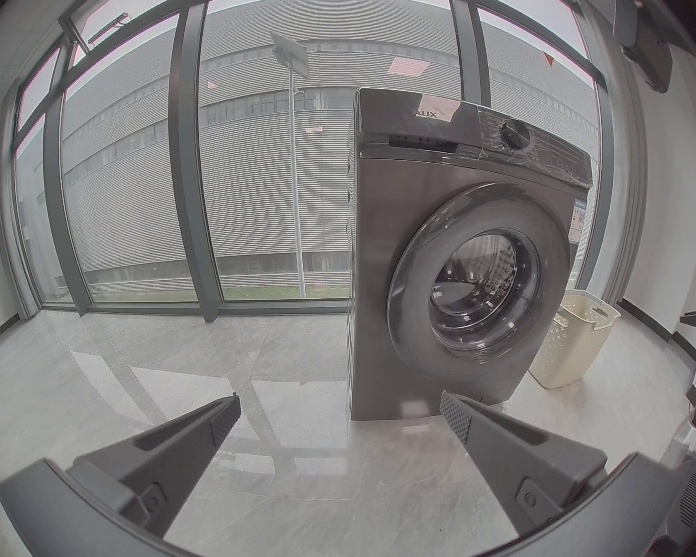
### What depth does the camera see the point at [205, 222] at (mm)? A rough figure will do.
1021 mm.

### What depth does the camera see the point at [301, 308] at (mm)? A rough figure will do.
1200 mm.

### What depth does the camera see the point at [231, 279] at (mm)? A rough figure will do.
1187 mm.

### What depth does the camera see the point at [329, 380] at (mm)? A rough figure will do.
767 mm.

